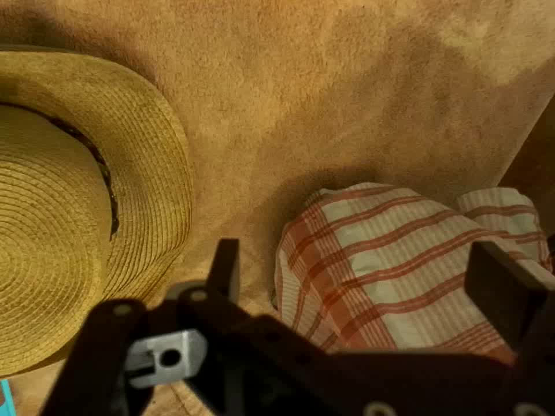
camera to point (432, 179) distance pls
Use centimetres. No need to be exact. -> Roughly 46 cm
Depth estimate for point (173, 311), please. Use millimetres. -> Roughly 113 mm
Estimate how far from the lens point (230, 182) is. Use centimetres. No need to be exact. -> Roughly 41 cm
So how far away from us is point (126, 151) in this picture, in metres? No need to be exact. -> Roughly 0.35 m
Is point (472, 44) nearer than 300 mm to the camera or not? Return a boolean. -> False
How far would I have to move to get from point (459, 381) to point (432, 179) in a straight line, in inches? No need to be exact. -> Roughly 16 in
